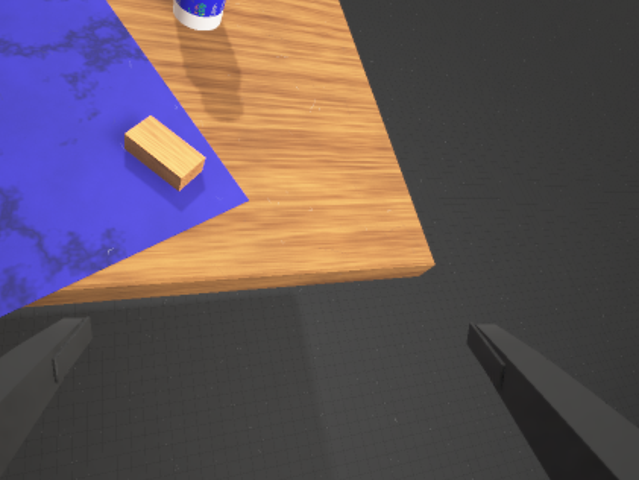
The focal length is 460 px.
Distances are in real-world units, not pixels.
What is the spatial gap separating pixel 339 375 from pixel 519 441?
0.544 meters

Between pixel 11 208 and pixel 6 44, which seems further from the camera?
pixel 6 44

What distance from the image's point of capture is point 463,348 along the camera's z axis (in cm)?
139.2

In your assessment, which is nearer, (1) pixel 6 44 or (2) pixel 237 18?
(1) pixel 6 44

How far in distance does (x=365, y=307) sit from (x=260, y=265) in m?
1.031

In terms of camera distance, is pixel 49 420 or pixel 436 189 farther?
pixel 436 189

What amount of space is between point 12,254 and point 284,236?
179 mm

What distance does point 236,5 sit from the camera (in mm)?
447

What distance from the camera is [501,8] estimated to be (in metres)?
2.507

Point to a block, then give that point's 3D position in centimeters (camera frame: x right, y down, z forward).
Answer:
(164, 152), at (-11.1, -6.3, 31.7)

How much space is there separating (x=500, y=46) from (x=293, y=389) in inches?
79.37

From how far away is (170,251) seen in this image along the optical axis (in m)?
0.306

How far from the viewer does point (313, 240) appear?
1.160 feet

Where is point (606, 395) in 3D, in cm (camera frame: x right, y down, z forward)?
(88.1, 47.7, 151.2)

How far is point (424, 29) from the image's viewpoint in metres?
2.128

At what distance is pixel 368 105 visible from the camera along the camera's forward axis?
449 mm

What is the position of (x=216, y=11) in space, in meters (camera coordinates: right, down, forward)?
(-0.095, -0.210, 0.402)

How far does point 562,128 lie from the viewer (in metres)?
2.149
